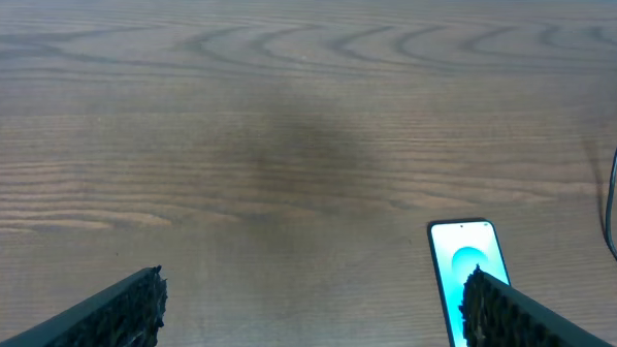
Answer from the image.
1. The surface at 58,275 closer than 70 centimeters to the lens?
yes
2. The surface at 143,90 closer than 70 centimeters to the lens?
yes
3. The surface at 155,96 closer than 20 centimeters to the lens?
no
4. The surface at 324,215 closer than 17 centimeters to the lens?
no
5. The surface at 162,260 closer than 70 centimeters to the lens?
yes
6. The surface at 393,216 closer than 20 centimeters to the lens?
no
